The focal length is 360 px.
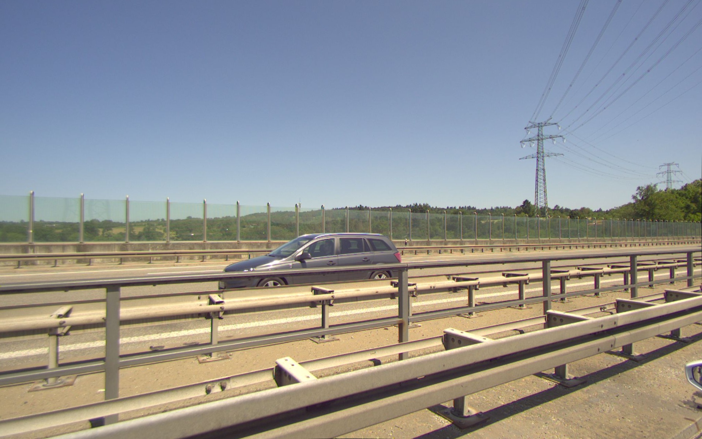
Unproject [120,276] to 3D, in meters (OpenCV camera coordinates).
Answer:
(-8.34, 1.86, 12.90)

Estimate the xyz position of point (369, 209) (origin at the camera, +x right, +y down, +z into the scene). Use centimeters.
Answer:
(125, -94, 2799)

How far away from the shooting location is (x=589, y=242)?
45.0 meters

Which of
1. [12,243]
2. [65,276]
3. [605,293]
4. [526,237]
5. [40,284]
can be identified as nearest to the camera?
[605,293]

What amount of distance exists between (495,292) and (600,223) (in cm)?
4756

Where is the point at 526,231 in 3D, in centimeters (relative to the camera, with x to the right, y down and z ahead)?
(1843, 96, 3840)

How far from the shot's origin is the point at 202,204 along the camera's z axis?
2195cm

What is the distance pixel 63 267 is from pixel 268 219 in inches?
430

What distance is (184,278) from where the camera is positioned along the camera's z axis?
1205 cm

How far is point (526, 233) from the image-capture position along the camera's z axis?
1512 inches

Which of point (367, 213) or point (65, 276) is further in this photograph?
point (367, 213)

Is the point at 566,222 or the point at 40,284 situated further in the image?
the point at 566,222

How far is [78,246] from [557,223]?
44.1 metres

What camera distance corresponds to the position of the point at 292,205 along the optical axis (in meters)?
25.0

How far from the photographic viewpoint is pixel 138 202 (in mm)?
20204

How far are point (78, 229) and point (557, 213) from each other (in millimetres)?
44171

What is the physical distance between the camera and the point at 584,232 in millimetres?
44511

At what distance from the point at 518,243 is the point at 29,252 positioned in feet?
120

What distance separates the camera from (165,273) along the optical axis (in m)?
13.9

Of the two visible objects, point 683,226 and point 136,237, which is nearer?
point 136,237

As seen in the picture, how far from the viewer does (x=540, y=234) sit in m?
39.7

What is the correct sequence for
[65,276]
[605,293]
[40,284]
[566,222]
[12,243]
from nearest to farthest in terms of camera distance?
[605,293], [40,284], [65,276], [12,243], [566,222]

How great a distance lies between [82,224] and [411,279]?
20.0m
